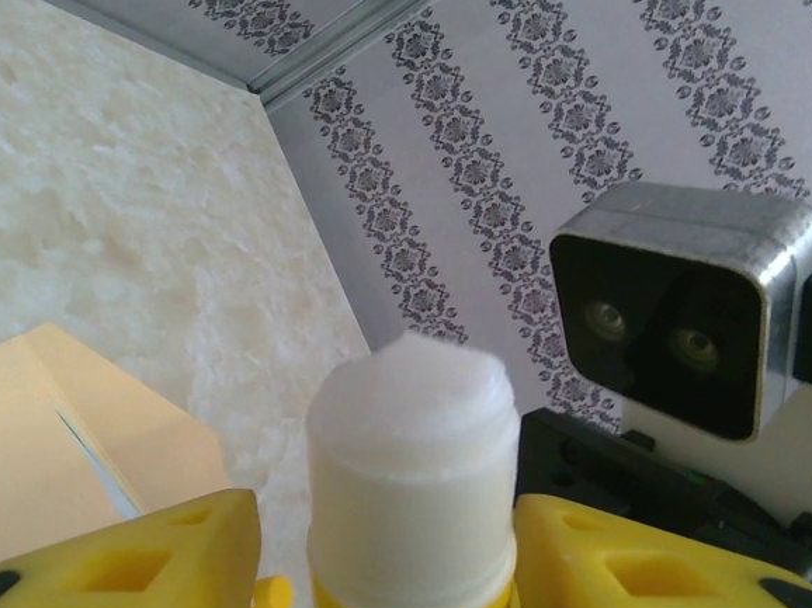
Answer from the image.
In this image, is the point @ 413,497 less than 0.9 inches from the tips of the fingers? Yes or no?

no

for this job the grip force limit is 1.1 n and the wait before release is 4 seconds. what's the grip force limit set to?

1.1 n

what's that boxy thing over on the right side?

it's a silver camera with a dark front and two lenses.

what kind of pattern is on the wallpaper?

it has stripes of dark, ornate floral designs on a pale background.

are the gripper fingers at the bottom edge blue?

no, they're yellow

